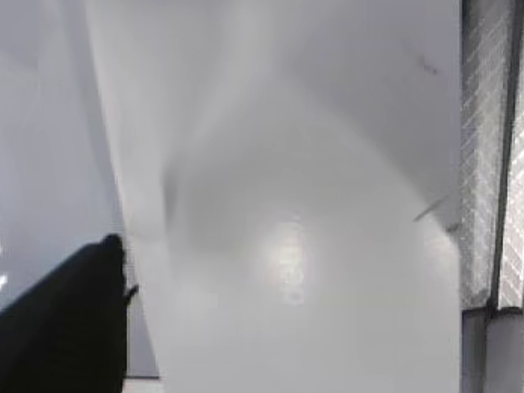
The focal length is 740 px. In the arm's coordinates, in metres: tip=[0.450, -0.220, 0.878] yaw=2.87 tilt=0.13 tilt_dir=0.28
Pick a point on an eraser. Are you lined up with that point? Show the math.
Eraser: pixel (292, 164)
Spot straight below the gripper: (330, 243)
Error right in the image ≈ -0.007 m
Error up in the image ≈ 0.015 m
Image right, in the arm's axes = (cos(yaw), sin(yaw)) = (cos(2.87), sin(2.87)) = (-0.963, 0.268)
Image up, in the arm's axes = (-sin(yaw), cos(yaw)) = (-0.268, -0.963)
Move = error right × image right + error up × image up = -0.007 × (-0.963, 0.268) + 0.015 × (-0.268, -0.963) = (0.003, -0.016) m
Target = tip + move = (0.450, -0.220) + (0.003, -0.016) = (0.453, -0.236) m
Distance to move = √(0.003² + (-0.016)²) = 0.016 m
Lined up (within 0.02 m)? 0.016 < 0.02, so yes
